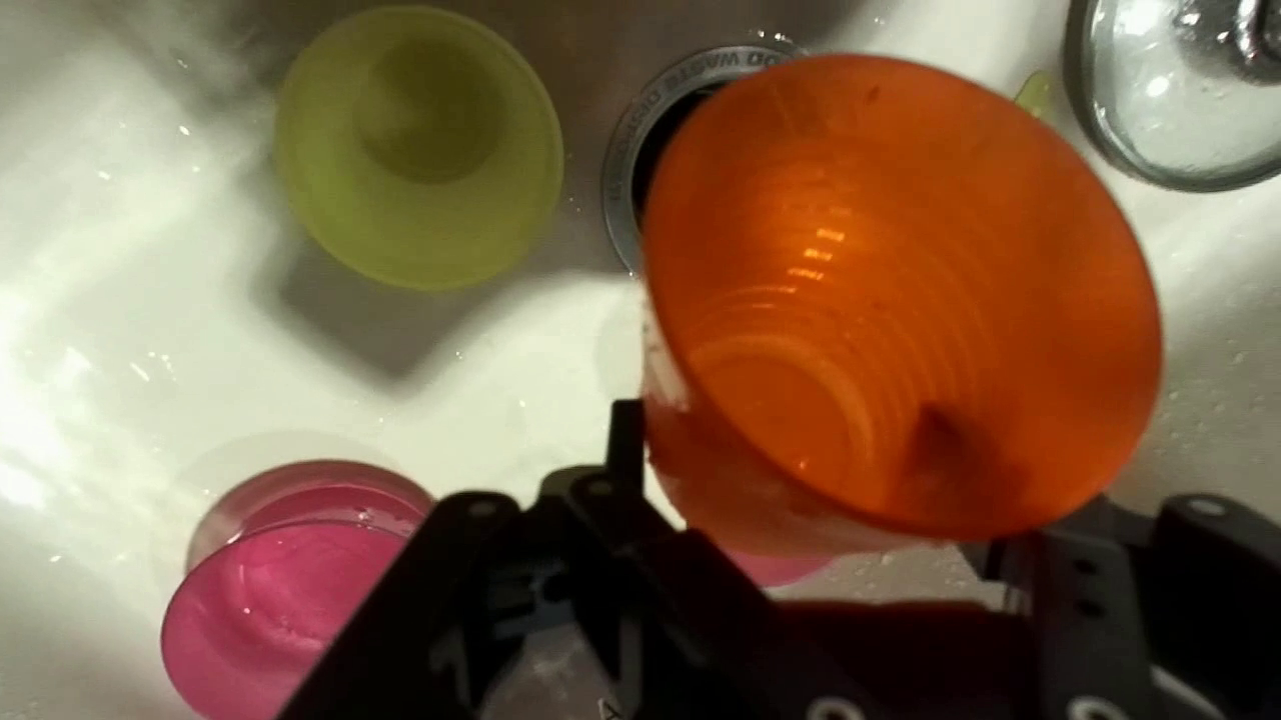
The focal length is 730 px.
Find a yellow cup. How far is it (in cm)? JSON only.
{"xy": [420, 148], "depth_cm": 26.8}
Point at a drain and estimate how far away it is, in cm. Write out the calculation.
Location: (692, 81)
Endpoints: (607, 227), (736, 46)
Apparent span = sqrt((736 - 607)^2 + (227 - 46)^2) = 222 px
Physical span: about 8.6 cm
Distance from the camera = focal length * physical span / apparent span = 730 * 8.6 / 222 = 28.3 cm
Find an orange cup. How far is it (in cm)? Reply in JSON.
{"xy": [905, 321], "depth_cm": 14.7}
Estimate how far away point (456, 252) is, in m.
0.217
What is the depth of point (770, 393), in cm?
17.8
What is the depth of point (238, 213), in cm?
27.9
